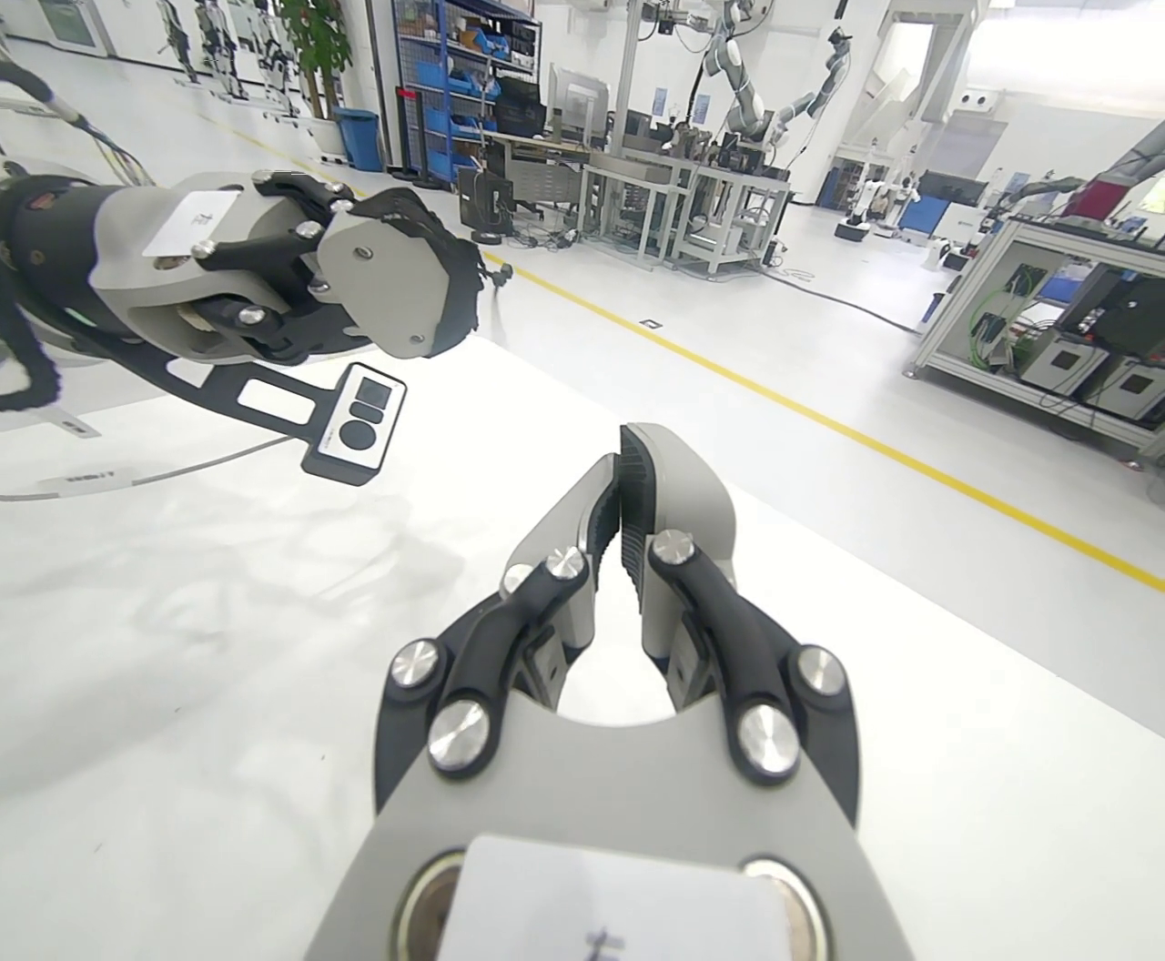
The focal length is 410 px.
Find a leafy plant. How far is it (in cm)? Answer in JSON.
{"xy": [317, 35], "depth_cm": 369.8}
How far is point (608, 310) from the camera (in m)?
2.697
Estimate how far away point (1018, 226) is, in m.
2.131
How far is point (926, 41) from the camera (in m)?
4.343
